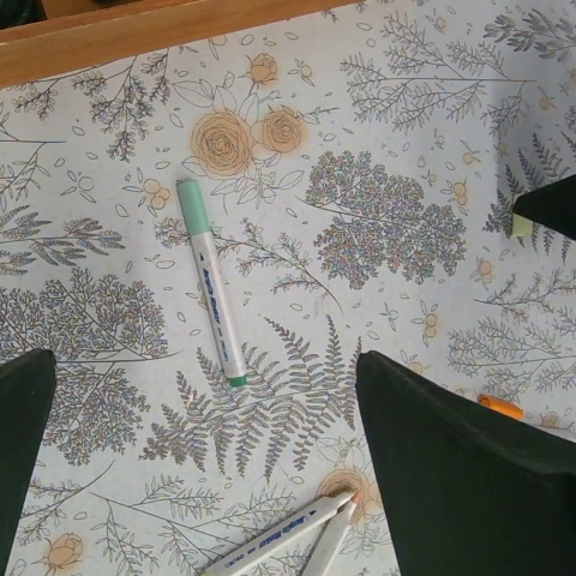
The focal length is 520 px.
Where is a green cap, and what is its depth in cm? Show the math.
Location: (187, 189)
Endpoints: (185, 180), (200, 233)
Size in pixels = √((200 − 185)² + (233 − 180)²) = 55 px
True size ≈ 3.2 cm
Depth = focal length × true size ÷ size in pixels = 520 × 3.2 ÷ 55 = 30.3 cm
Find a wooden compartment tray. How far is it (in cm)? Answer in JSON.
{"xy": [93, 33], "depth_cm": 24.9}
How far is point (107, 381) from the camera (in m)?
0.288
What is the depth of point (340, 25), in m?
0.335
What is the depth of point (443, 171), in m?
0.360
